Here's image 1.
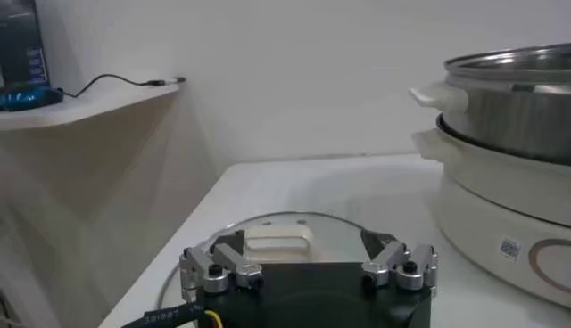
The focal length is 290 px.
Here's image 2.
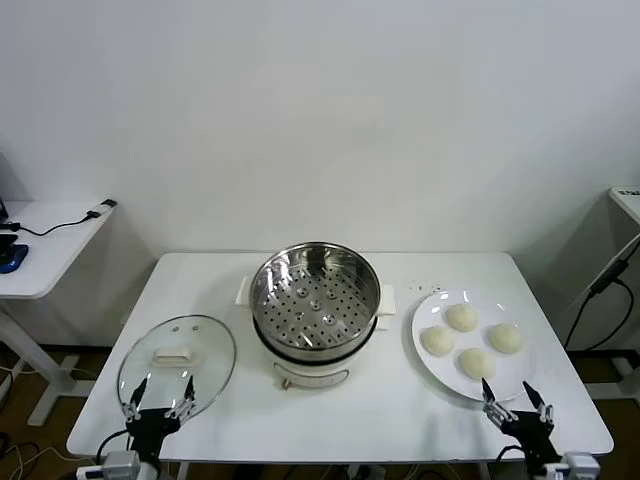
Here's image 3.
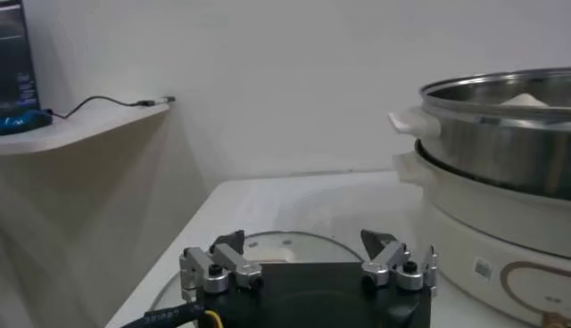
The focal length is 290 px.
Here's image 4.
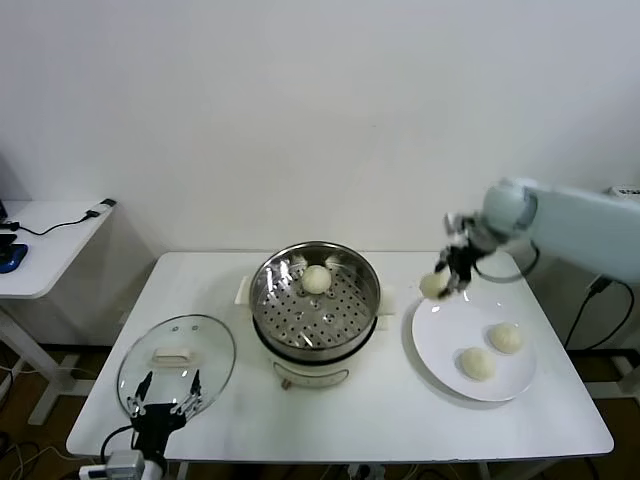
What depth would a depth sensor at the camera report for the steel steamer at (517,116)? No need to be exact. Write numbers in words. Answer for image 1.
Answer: twenty-four centimetres
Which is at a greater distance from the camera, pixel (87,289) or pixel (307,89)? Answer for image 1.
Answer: pixel (87,289)
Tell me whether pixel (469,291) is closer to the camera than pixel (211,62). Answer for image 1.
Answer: yes
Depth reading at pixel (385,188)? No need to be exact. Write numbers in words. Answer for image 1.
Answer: fifty-four centimetres
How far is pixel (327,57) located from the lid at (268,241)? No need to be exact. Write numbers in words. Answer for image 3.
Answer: forty-one centimetres
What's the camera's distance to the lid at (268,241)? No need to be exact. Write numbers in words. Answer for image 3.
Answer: forty-five centimetres
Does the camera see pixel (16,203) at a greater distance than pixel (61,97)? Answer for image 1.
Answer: yes
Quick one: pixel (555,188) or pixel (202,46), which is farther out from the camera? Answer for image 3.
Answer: pixel (202,46)
